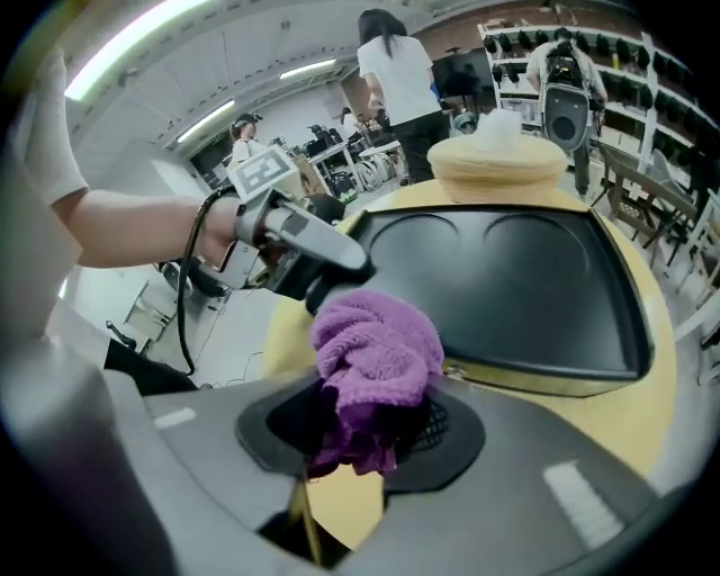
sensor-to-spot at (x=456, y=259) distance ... 0.12m
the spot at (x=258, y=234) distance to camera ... 0.16m
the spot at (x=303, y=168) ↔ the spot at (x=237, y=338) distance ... 2.28m
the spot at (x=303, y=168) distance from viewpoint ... 1.96m
